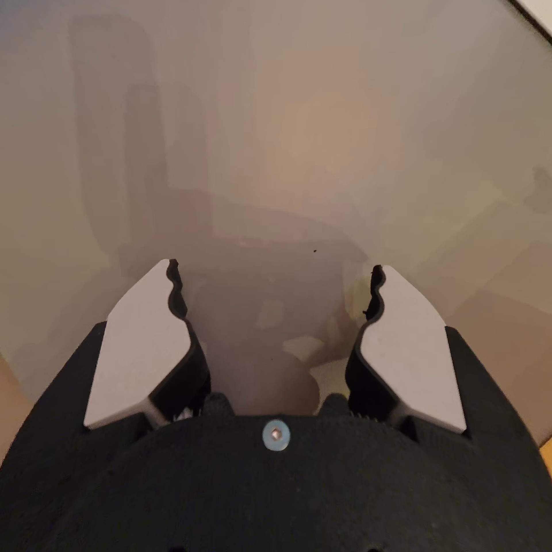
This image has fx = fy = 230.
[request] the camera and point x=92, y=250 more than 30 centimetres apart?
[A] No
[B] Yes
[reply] A
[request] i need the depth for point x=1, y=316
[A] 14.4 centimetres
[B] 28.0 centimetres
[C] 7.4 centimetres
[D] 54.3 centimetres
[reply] A
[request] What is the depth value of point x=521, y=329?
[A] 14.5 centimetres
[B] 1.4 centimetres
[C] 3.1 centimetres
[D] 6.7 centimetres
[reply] A
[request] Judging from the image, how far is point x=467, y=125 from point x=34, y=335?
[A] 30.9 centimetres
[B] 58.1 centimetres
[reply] A
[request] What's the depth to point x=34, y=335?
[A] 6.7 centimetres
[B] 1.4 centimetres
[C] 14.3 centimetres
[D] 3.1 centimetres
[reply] C
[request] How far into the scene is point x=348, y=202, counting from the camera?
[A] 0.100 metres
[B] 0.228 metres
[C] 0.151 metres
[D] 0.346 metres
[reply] C
